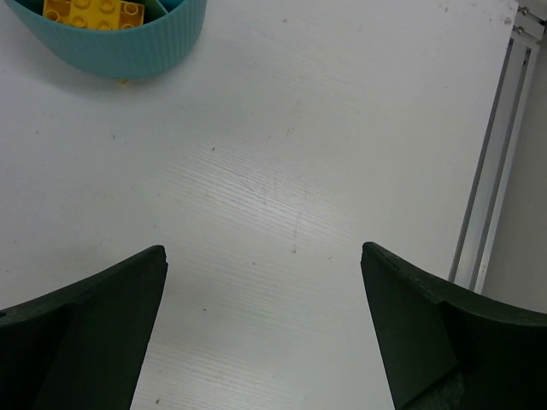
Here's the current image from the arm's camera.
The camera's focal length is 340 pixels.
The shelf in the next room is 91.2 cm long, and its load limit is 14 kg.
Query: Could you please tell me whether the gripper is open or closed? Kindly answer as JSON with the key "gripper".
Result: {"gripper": "open"}
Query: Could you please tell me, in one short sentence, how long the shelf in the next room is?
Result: The shelf in the next room is 91.2 cm long.
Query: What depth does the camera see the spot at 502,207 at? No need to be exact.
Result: 42 cm
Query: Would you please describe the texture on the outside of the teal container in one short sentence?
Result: The outside of the teal container has fine vertical ridges.
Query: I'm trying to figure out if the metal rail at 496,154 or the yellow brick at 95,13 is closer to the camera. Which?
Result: The yellow brick
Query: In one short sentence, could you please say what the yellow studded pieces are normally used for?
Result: They are normally used as toy building bricks that snap together.
